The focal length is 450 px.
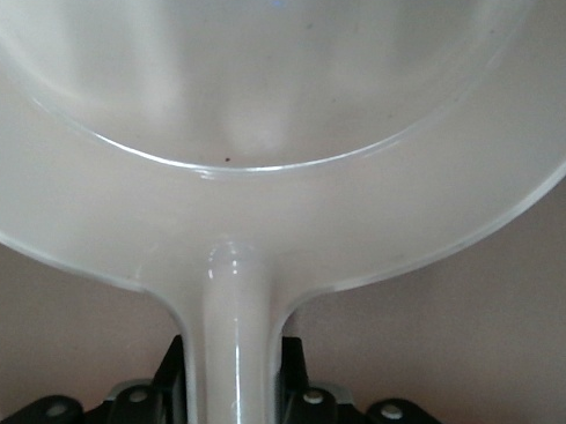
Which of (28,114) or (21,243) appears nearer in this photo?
(21,243)

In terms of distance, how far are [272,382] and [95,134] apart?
11.4 cm

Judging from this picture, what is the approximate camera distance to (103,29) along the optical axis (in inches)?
6.34

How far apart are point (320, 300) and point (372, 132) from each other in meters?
0.089

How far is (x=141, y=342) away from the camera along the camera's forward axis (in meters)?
0.230

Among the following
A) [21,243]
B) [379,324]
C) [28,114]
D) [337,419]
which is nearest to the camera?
[337,419]

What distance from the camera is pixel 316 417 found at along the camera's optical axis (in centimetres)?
10.9

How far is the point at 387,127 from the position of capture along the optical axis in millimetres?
176

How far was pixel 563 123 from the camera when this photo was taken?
0.143m

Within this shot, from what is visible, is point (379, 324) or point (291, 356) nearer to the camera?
point (291, 356)

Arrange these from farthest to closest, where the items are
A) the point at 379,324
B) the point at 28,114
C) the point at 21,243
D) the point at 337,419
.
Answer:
the point at 379,324 > the point at 28,114 > the point at 21,243 > the point at 337,419

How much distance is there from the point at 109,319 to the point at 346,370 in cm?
12.6

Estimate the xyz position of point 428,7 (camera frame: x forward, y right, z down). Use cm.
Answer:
(16.3, 5.2, -7.4)

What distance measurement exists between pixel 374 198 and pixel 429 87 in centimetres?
4.8

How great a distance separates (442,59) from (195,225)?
0.111 m

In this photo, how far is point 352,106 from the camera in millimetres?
175

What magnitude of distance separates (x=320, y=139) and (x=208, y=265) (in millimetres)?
68

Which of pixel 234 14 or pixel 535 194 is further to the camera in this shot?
pixel 234 14

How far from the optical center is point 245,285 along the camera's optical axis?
0.469ft

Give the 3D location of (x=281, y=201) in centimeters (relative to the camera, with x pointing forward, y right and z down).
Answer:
(17.2, -0.1, -0.4)

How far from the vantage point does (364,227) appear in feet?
0.523

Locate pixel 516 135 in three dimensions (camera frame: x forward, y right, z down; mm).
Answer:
(152, 78, -26)

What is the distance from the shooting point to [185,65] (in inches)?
6.61
